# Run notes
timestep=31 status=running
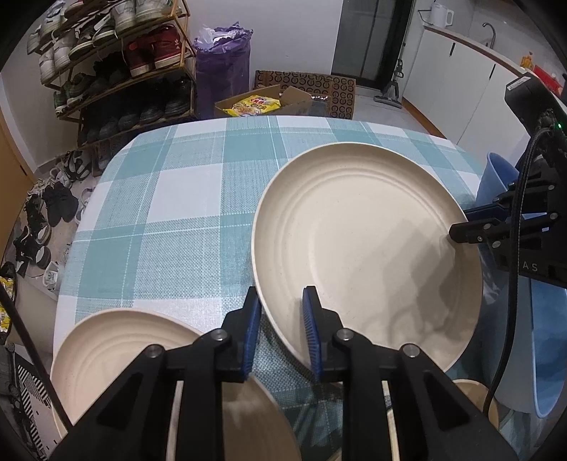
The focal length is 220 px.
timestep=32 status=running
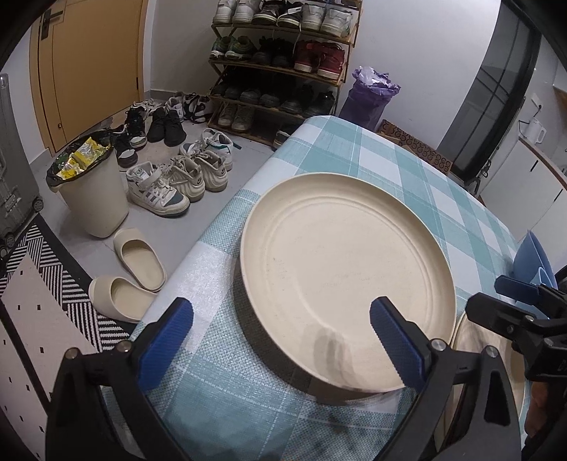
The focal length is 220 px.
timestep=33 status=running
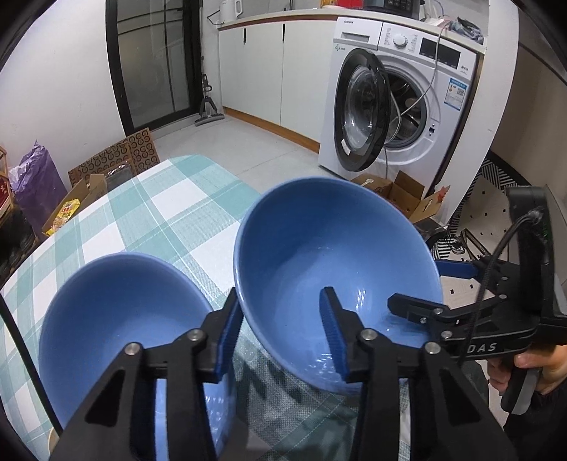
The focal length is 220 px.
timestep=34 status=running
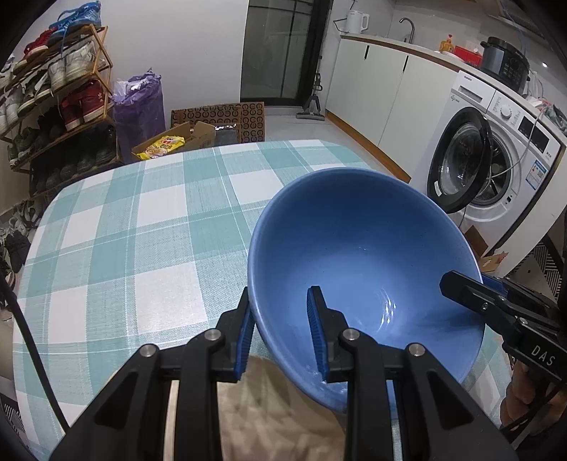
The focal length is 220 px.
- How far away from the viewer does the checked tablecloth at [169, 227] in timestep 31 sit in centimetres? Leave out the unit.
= 18.0
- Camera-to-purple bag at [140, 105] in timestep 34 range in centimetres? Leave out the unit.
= 55.9
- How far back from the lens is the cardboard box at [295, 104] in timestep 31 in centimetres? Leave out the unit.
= 65.0
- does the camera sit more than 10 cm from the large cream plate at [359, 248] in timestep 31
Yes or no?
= yes
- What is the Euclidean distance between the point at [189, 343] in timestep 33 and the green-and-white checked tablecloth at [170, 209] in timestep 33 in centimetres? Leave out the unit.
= 27.7
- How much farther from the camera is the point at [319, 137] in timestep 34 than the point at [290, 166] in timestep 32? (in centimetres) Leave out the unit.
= 130.2
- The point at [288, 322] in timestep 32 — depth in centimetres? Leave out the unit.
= 13.2
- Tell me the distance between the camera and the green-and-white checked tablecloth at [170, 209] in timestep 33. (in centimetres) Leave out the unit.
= 29.9
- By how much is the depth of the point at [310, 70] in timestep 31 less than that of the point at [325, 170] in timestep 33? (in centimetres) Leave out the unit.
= 34.5
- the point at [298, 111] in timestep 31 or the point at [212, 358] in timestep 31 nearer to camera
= point at [212, 358] in timestep 31
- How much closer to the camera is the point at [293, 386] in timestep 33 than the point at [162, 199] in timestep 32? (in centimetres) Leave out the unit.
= 49.8
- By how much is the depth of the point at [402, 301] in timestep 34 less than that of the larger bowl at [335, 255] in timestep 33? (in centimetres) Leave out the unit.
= 3.8
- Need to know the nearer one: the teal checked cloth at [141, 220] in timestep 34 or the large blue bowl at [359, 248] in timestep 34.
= large blue bowl
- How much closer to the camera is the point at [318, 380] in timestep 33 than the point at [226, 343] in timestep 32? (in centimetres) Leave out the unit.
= 3.2
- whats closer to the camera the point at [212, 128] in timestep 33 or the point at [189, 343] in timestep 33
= point at [189, 343] in timestep 33
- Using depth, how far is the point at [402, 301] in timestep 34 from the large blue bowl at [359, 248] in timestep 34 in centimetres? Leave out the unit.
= 6.3
